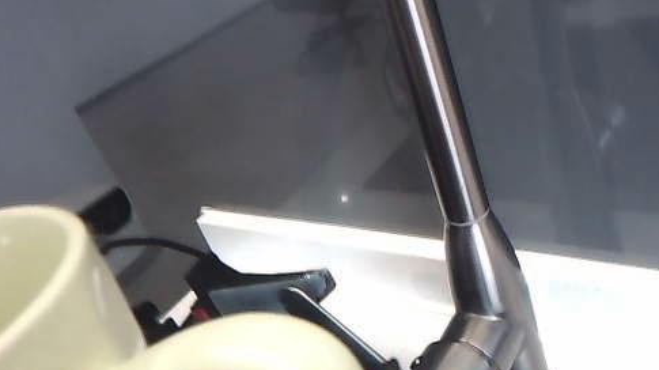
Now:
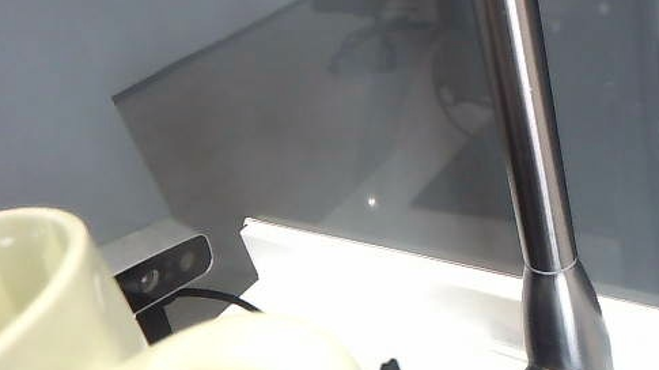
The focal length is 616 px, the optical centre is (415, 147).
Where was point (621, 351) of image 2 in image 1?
[549, 301]
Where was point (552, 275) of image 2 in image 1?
[467, 226]
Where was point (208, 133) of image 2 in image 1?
[165, 131]
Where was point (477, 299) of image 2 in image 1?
[422, 266]
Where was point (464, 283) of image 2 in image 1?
[409, 253]
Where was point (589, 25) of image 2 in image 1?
[490, 4]
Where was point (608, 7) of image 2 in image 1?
out of view
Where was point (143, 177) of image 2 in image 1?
[107, 179]
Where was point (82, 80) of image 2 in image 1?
[42, 88]
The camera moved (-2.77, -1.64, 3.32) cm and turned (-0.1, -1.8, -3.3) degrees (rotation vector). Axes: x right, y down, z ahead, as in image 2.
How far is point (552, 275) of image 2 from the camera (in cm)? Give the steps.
In image 1: (467, 226)
Lens distortion: small
Without the rotation = (467, 226) rotated by (0.1, 1.8, 3.3) degrees = (482, 229)
Disparity in x = 482 − 552 = -70 px
Pixels from centre = 482 − 415 = 67 px
Depth = (focal length × move right − pixels from centre × move ahead) / disparity = (616 × (-2.77) − 67 × 3.32) / (-70) = (-1706.32 − 222.44) / (-70) = -1928.76 / (-70) = 27.6 cm
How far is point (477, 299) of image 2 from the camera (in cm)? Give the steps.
In image 1: (422, 266)
Lens distortion: small
Without the rotation = (422, 266) rotated by (0.1, 1.8, 3.3) degrees = (435, 266)
Disparity in x = 435 − 477 = -42 px
Pixels from centre = 435 − 415 = 20 px
Depth = (focal length × move right − pixels from centre × move ahead) / disparity = (616 × (-2.77) − 20 × 3.32) / (-42) = (-1706.32 − 66.4) / (-42) = -1772.72 / (-42) = 42.2 cm
